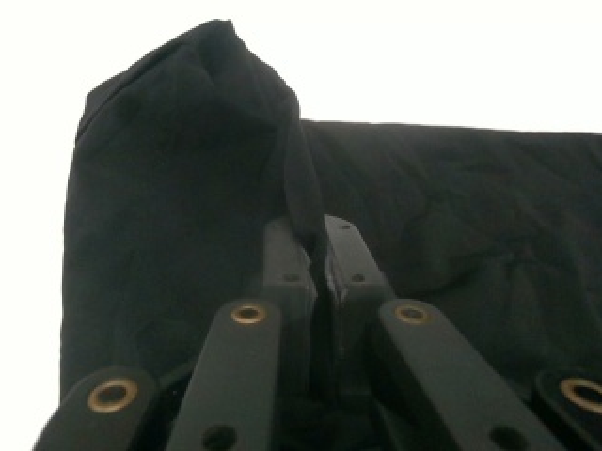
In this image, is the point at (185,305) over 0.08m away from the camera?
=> Yes
